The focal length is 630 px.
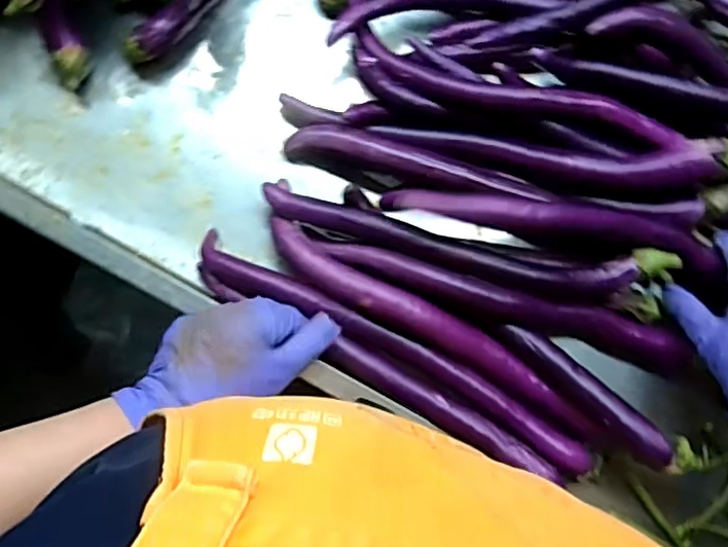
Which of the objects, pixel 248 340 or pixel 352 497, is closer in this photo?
pixel 352 497

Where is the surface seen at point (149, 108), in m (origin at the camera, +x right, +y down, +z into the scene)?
(-0.193, -0.149, 0.554)

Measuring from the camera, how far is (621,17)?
50.5cm

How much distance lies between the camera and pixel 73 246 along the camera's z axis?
0.502 meters

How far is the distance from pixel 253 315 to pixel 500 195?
20.3cm

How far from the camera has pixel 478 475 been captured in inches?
10.34

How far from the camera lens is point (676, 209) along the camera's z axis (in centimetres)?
52.9

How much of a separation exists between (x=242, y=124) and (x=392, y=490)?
0.407m

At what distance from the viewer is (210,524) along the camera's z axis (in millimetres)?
196

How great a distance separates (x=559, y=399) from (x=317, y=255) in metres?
0.225

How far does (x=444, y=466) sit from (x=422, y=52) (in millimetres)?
369

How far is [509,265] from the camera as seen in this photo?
0.505 metres

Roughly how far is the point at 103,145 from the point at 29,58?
4.27 inches

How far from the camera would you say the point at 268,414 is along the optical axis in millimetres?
255

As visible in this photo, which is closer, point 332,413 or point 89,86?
point 332,413

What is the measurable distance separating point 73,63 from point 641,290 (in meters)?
0.528

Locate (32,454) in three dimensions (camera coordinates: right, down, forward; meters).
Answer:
(-0.189, 0.102, 0.369)

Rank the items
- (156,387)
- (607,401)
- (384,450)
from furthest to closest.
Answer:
(607,401), (156,387), (384,450)

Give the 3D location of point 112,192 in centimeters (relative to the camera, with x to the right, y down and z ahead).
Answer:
(-21.6, -7.0, 53.6)

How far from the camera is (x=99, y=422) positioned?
1.283ft

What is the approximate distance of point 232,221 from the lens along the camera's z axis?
0.541 meters

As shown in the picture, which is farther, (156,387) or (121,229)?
(121,229)

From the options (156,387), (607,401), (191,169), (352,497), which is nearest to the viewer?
(352,497)
